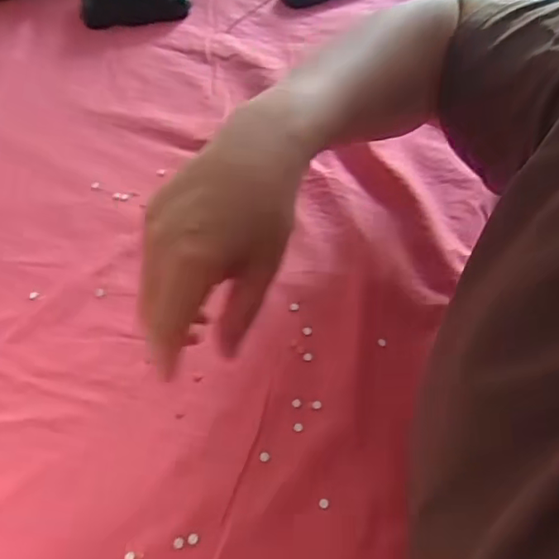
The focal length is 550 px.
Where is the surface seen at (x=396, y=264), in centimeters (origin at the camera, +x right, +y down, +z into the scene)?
(8.7, -1.1, 40.8)

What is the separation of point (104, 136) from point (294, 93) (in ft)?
0.771

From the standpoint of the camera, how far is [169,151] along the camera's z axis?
0.461m

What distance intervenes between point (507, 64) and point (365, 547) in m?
0.279

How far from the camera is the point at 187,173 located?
26.5 cm

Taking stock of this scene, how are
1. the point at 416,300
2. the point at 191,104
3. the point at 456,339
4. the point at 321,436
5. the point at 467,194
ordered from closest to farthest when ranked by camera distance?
the point at 456,339 < the point at 321,436 < the point at 416,300 < the point at 467,194 < the point at 191,104

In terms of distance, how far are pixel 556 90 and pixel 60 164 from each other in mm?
362

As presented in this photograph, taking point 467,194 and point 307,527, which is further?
point 467,194

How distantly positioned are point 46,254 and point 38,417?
0.126 m

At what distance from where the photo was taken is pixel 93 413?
1.122ft

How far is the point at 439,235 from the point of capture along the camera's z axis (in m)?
0.422

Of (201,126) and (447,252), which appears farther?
(201,126)

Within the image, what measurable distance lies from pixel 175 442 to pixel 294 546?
9.2 centimetres

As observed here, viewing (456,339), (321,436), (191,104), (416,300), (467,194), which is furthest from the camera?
(191,104)

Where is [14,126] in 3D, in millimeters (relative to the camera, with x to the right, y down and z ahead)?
(-233, -134, 478)

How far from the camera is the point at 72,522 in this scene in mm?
308

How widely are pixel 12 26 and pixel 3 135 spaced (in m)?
0.155

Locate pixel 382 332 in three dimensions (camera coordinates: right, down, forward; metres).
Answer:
(0.070, 0.036, 0.376)

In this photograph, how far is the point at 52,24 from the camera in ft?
1.834

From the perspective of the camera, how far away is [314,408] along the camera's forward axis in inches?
13.59

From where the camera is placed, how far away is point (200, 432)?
0.337m

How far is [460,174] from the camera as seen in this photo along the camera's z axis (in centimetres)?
45.4

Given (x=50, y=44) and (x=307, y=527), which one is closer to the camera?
(x=307, y=527)
